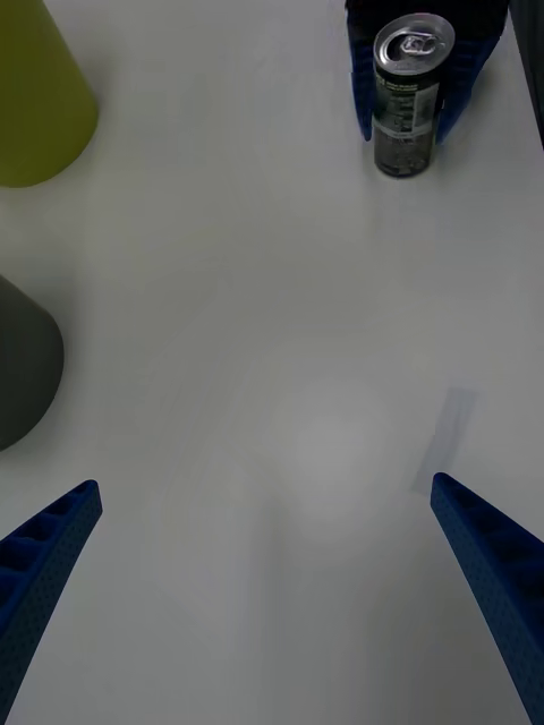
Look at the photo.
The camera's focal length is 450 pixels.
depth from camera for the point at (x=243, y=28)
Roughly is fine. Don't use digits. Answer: fifty-one centimetres
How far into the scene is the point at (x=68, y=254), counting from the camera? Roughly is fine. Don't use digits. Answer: forty-five centimetres
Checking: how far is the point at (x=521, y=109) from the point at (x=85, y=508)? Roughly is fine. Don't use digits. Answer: forty-seven centimetres
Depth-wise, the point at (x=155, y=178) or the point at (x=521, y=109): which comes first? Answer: the point at (x=521, y=109)
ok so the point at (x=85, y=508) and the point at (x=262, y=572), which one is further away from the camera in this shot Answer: the point at (x=262, y=572)
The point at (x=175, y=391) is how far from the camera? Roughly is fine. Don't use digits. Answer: thirty-eight centimetres
